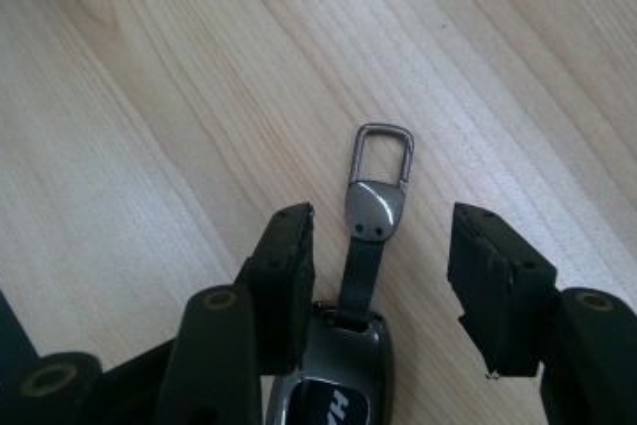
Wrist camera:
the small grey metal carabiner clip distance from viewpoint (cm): 13
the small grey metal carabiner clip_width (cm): 2
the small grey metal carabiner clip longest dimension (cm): 4
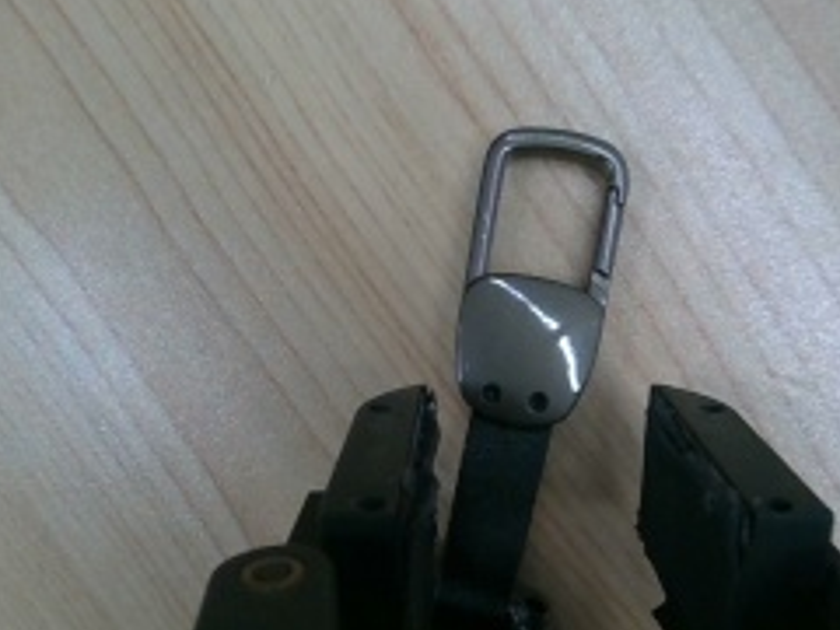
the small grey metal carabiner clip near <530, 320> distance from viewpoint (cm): 11
